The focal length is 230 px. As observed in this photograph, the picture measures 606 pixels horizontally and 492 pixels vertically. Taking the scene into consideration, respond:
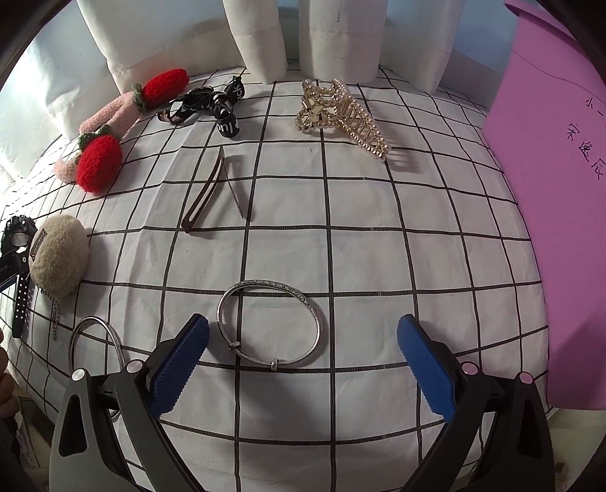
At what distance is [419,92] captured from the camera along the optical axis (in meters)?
0.208

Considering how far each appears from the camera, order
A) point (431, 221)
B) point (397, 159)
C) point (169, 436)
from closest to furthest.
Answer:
1. point (169, 436)
2. point (431, 221)
3. point (397, 159)

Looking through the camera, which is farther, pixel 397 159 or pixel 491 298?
pixel 397 159

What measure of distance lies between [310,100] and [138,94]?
212 mm

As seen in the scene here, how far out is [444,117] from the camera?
19.2 centimetres

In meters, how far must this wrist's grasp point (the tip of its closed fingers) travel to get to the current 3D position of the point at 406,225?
0.083

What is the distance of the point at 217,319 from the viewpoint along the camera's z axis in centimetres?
11.0

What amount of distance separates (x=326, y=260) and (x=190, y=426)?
4.63 inches

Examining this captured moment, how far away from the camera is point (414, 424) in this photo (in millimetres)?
89

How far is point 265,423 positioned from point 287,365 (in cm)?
3.3

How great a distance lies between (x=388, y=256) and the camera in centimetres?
12.6

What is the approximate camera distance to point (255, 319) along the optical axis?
0.112 m

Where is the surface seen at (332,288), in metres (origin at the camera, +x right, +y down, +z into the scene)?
(0.014, 0.016, 0.119)

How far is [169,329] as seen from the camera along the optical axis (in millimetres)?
107

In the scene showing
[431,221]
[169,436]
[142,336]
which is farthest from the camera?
[431,221]

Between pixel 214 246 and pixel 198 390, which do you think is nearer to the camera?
pixel 198 390

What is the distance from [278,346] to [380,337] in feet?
0.167

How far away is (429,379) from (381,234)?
0.281 feet

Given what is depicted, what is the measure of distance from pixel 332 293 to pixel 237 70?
30.2 centimetres

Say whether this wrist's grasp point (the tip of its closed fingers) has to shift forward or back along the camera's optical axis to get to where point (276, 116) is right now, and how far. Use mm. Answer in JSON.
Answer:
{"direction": "forward", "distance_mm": 46}

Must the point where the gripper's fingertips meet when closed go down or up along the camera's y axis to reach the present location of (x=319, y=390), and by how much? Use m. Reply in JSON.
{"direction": "down", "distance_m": 0.027}

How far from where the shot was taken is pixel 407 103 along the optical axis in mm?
195

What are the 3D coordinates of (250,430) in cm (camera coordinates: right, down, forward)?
(-2.6, 8.4, 8.8)

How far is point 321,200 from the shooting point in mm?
140

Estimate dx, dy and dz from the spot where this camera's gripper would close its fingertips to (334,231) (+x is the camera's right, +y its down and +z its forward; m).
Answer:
(0.016, -0.051, 0.002)

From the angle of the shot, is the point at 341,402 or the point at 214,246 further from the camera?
the point at 214,246

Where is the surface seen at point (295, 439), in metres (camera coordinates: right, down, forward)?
(-0.005, 0.087, 0.087)
